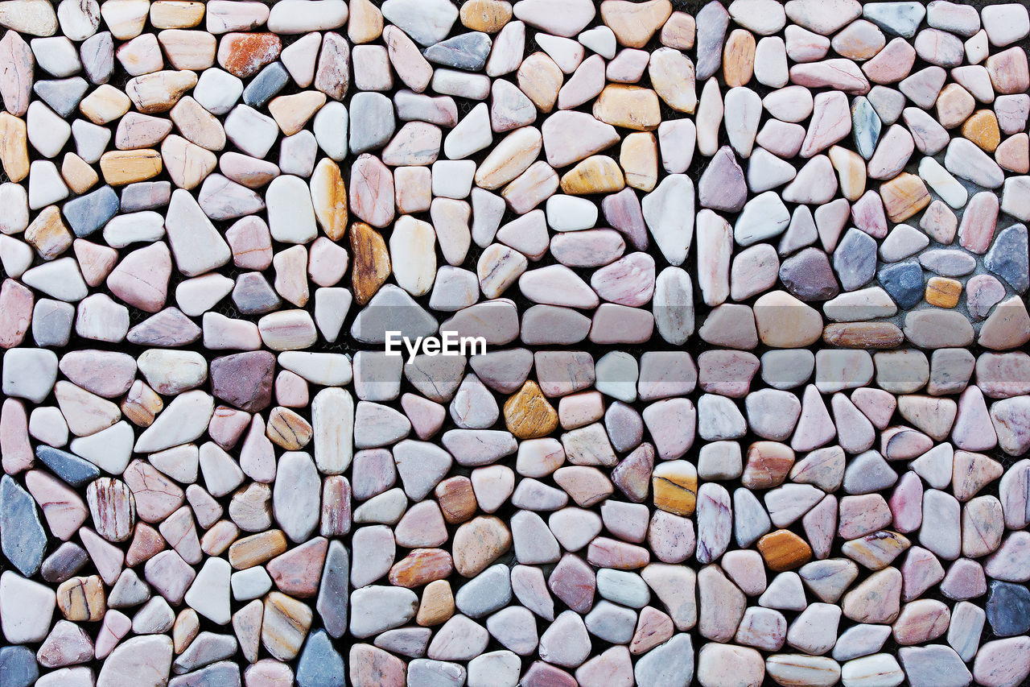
[request] How long does the yellow stone at pixel (x=330, y=198) measure from end to end (m)?
[reply] My estimate is 0.073 m.
[request] How wide does the yellow stone at pixel (x=330, y=198) measure (m)?
[reply] My estimate is 0.031 m.
[request] Say the depth of the yellow stone at pixel (x=330, y=198). I need it in m.
[reply] The depth is 0.817 m.
[request] how far is it the yellow stone at pixel (x=330, y=198) to the orange stone at pixel (x=863, y=335)
I need it in m.
[reply] I get 0.485 m.
[request] Could you tell me whether the orange stone at pixel (x=863, y=335) would fit into a gap 0.04 m wide?
[reply] Yes.
[request] At what distance from the camera does the orange stone at pixel (x=863, y=335) appear (m)?
[reply] The orange stone at pixel (x=863, y=335) sits about 0.828 m away.
